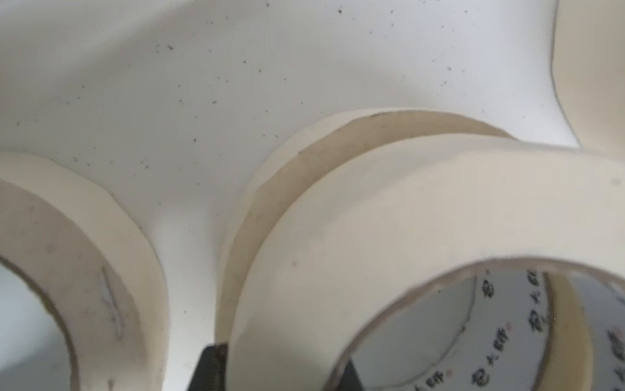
From the camera's viewpoint, the closer of the surface at [313, 23] and the surface at [72, 229] is the surface at [72, 229].
Seen from the camera, the surface at [480, 372] lies at a depth of 14.9 cm.
Relative to the camera, the surface at [314, 382] sits at a depth of 7.4 cm.
From the lens, the surface at [342, 345] is about 7.3 cm away.
The depth of the surface at [503, 73] is 14.8 cm.
Measured from the camera, the surface at [249, 95] is 13.2 cm away.
The distance separating the surface at [313, 23] and the surface at [480, 372] is roughly 12.0 cm.
